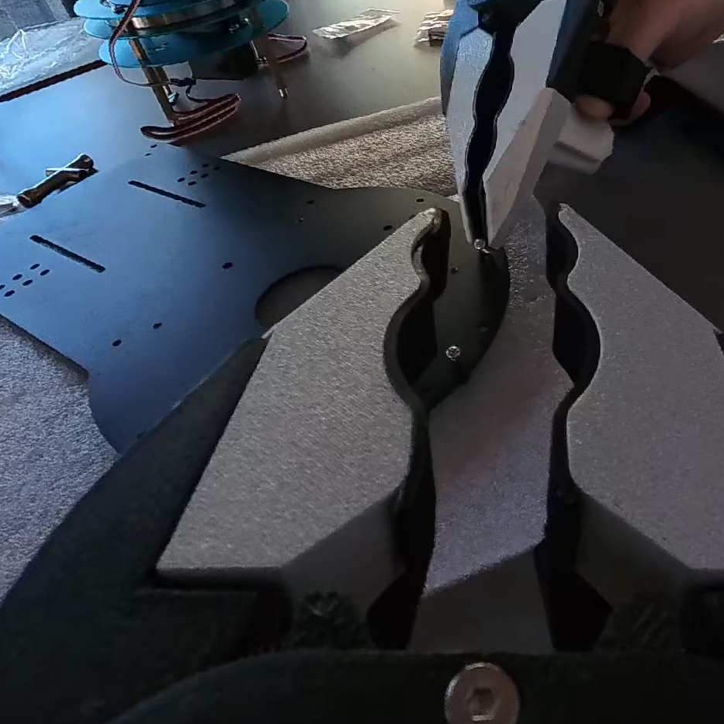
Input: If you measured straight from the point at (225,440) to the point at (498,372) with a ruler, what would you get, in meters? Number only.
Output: 0.142
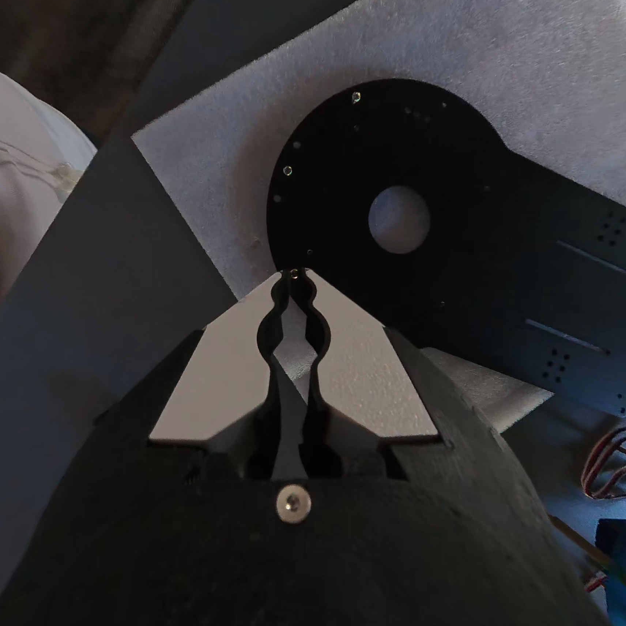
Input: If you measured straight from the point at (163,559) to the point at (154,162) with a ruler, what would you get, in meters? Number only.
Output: 0.184
